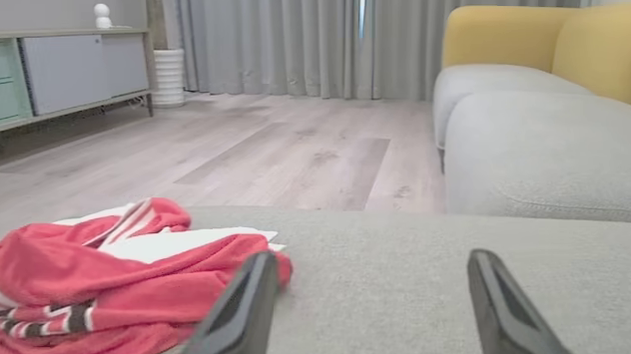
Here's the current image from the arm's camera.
**From where the camera sits, does pixel (457, 37) lie nearer than pixel (26, 33)?
A) Yes
B) No**
B

**Need depth of pixel (42, 98) from the camera.
A) 1.11 m
B) 2.26 m**
B

**whether pixel (406, 325) is farther from the viewer than pixel (167, 248)
A) Yes
B) No**
B

